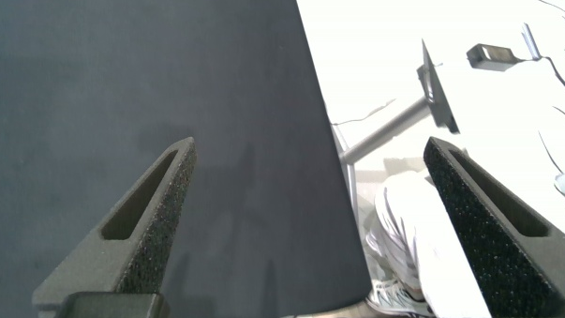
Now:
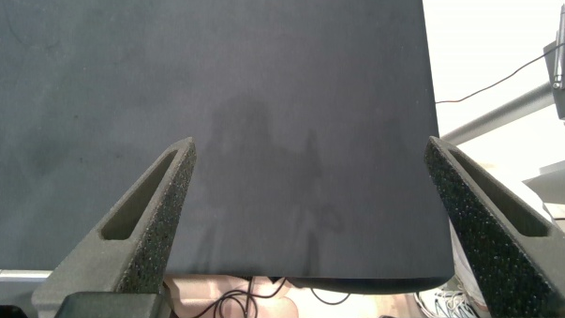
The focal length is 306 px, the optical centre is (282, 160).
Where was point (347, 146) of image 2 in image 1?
[266, 198]
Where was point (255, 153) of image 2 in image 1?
[182, 224]
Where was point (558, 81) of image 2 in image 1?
[431, 97]
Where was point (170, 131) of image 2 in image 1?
[93, 221]
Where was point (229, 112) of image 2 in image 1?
hidden
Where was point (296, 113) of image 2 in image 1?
[216, 177]
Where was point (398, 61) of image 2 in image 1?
[299, 110]
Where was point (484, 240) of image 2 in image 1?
on the gripper
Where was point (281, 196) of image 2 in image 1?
[214, 259]
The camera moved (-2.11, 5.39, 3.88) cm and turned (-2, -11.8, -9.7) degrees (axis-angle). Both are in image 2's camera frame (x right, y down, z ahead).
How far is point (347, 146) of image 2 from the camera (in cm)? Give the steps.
Same point in image 1: (266, 198)
Lens distortion: small
Without the rotation = (266, 198) rotated by (2, 11.8, 9.7) degrees = (324, 190)
Shift in y = 190 - 146 = 44 px
Pixels from centre = 190 - 160 = 30 px
Depth = (focal length * move down - pixels from centre * move ahead) / shift = (306 * 5.39 - 30 * 3.88) / 44 = (1649.34 - 116.4) / 44 = 1532.94 / 44 = 34.8 cm
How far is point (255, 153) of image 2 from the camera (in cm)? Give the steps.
Same point in image 1: (182, 224)
Lens distortion: small
Without the rotation = (182, 224) rotated by (2, 11.8, 9.7) degrees = (240, 199)
Shift in y = 199 - 153 = 46 px
Pixels from centre = 199 - 160 = 39 px
Depth = (focal length * move down - pixels from centre * move ahead) / shift = (306 * 5.39 - 39 * 3.88) / 46 = (1649.34 - 151.32) / 46 = 1498.02 / 46 = 32.6 cm
